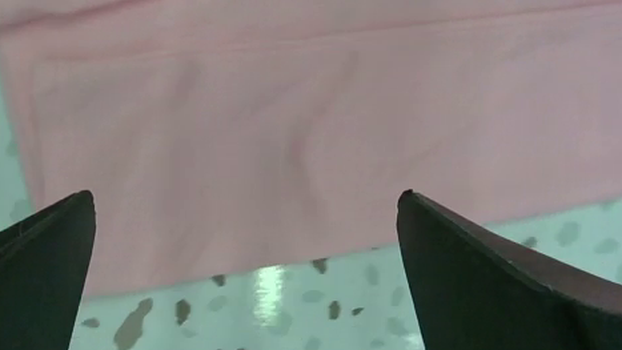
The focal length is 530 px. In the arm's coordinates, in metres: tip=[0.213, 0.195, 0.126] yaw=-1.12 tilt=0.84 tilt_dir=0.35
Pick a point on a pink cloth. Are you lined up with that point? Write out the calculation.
Pink cloth: pixel (272, 23)
Going straight down, the gripper lands at: (221, 169)
Gap right in the picture ≈ 0.025 m
Gap up in the picture ≈ 0.073 m
Picture right, in the arm's axes = (cos(yaw), sin(yaw)) = (cos(-1.12), sin(-1.12)) = (0.436, -0.900)
Picture up, in the arm's axes = (-sin(yaw), cos(yaw)) = (0.900, 0.436)
Move = gap right * picture right + gap up * picture up = 0.025 * (0.436, -0.900) + 0.073 * (0.900, 0.436) = (0.077, 0.009) m
Target = tip + move = (0.213, 0.195) + (0.077, 0.009) = (0.290, 0.204) m
Length of the move = sqrt(0.077^2 + 0.009^2) = 0.078 m
Lined up (within 0.02 m)? 0.078 >= 0.02, so no
